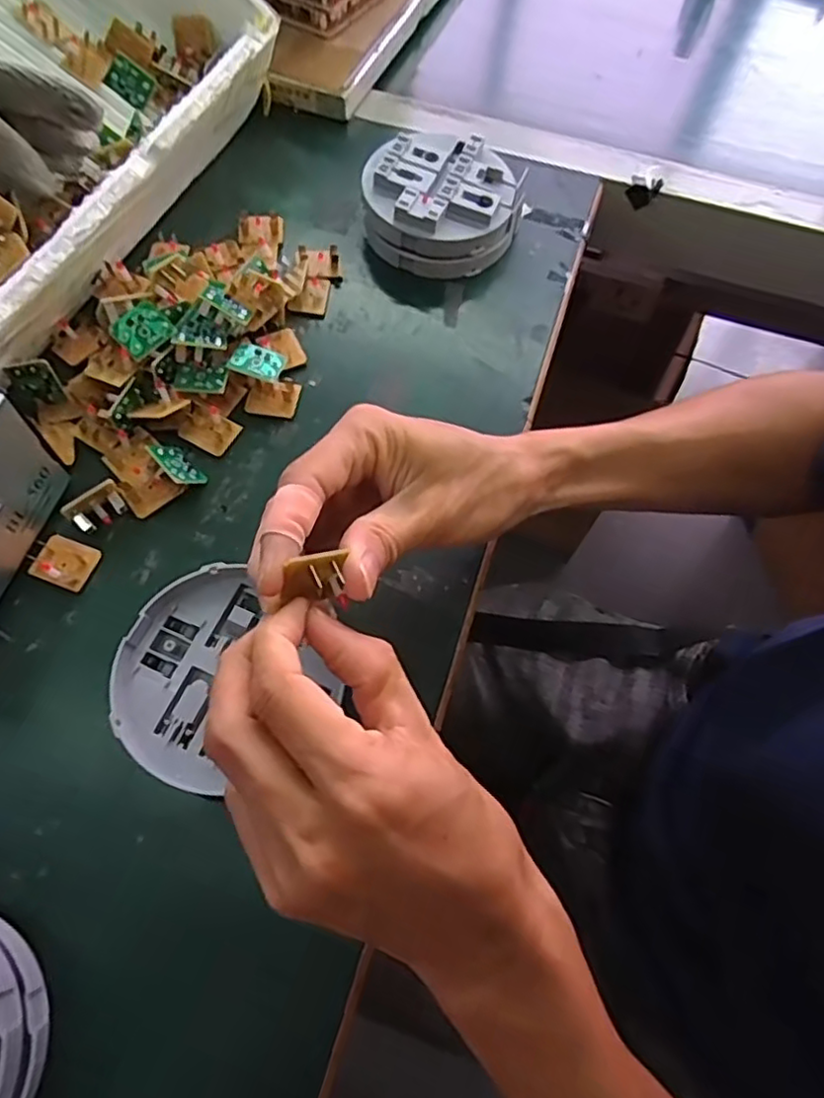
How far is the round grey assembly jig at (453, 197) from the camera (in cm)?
44.2
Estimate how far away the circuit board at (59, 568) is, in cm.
33.8
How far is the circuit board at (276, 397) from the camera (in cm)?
38.7
